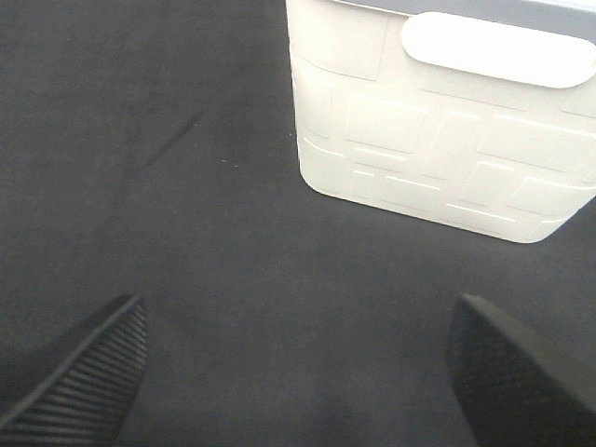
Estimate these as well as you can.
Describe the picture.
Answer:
A cream plastic basket with a wide handle opening sits on a dark surface, with two ridged dark gripper fingers at the bottom corners.
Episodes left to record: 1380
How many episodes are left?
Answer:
There are 1380 episodes left to record.
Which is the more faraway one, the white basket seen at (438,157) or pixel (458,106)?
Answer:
white basket seen at (438,157)
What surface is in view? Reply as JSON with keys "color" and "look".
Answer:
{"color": "dark grey", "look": "flat and matte"}
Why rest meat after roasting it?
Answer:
Resting lets the juices settle back through the meat, so less runs out when it is cut.
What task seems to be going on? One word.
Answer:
Grasping
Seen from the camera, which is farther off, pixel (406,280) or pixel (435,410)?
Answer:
pixel (406,280)
